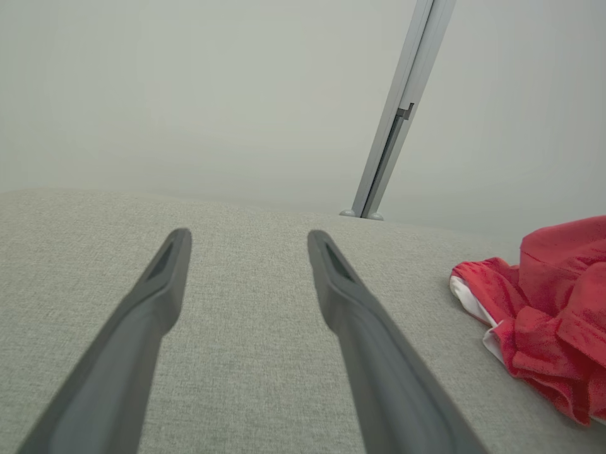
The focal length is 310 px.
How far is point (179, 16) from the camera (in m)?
0.571
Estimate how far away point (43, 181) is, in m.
0.748
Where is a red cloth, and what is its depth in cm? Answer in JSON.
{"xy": [576, 301], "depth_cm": 19.6}
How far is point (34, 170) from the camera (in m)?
0.736
